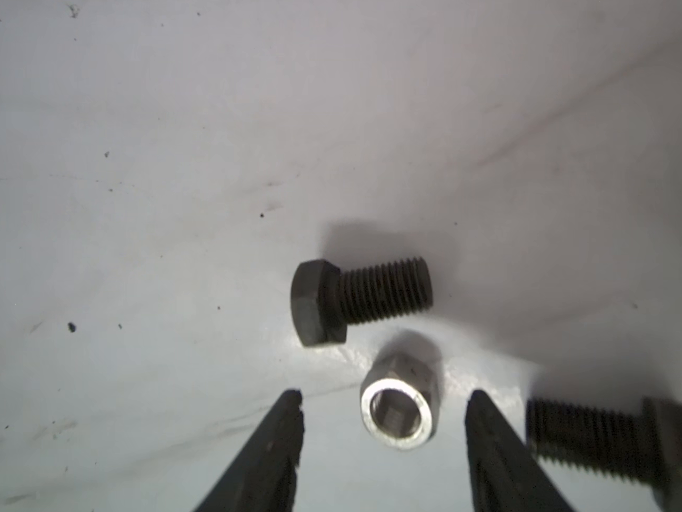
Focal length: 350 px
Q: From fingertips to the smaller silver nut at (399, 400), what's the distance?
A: 0.9 in, roughly.
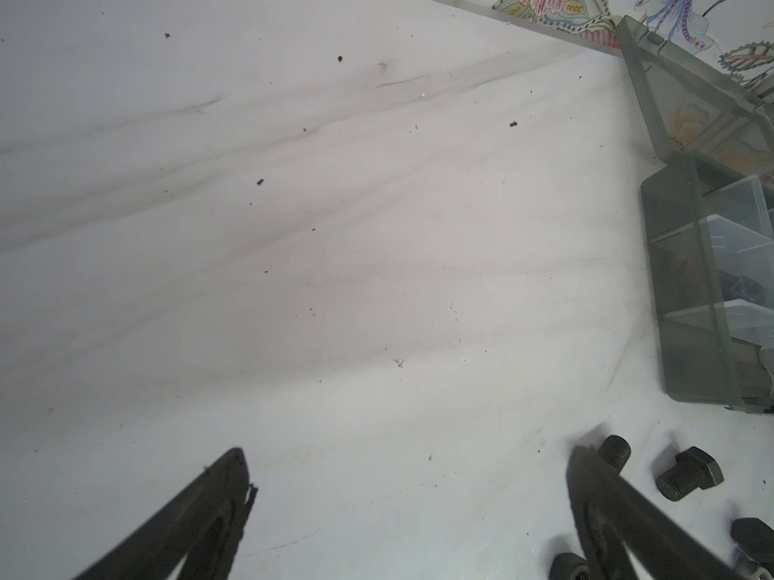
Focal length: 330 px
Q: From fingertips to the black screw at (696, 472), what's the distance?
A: 9.9 in, roughly.
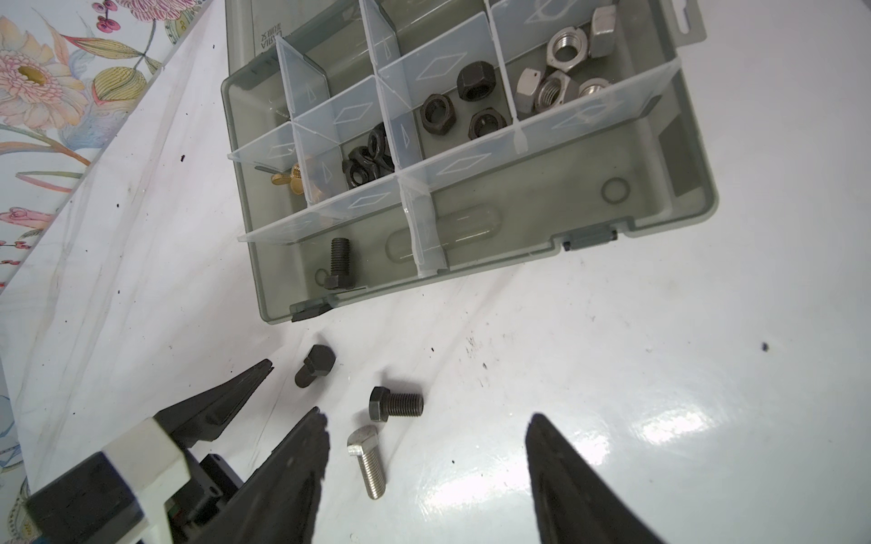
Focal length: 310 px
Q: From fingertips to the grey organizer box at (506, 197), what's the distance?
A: 6.6 in, roughly.
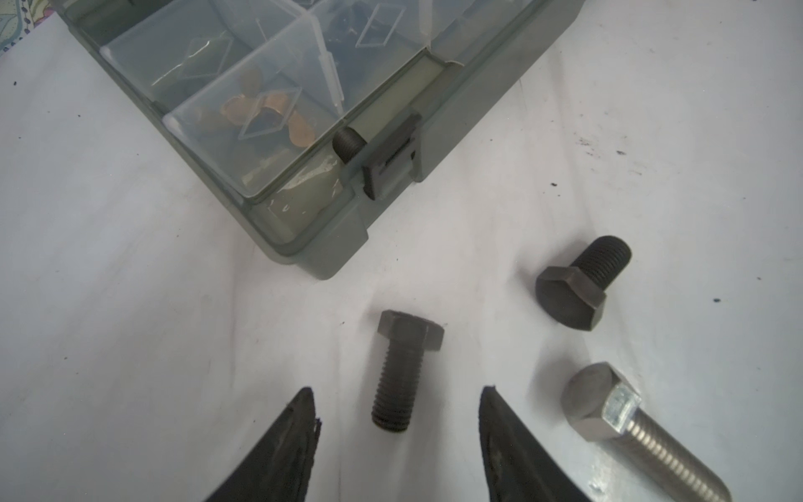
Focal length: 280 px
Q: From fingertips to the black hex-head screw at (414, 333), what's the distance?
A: 0.9 in, roughly.
